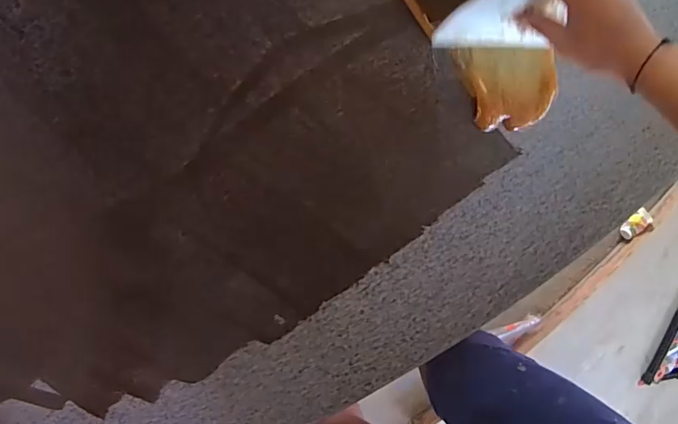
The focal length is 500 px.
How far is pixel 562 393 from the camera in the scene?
49.6 centimetres

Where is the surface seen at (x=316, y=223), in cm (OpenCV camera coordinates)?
(-2.0, 1.1, 46.5)

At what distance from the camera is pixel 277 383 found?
0.51m

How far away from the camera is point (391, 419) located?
4.253 feet

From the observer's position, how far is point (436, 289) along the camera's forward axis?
1.688 ft

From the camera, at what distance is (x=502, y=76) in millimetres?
465

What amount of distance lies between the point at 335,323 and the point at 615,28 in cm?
37.5

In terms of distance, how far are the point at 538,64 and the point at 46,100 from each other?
46.0cm

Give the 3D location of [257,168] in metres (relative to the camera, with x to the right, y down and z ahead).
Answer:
(-0.071, -0.037, 0.432)

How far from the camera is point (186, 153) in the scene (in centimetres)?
40.4

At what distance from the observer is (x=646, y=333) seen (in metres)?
1.41

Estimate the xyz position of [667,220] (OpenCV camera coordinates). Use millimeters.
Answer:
(994, 63, 1290)

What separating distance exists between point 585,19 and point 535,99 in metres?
0.16

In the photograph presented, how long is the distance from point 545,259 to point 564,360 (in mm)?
1004

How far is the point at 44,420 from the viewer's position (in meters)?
0.46

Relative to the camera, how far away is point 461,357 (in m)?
0.60
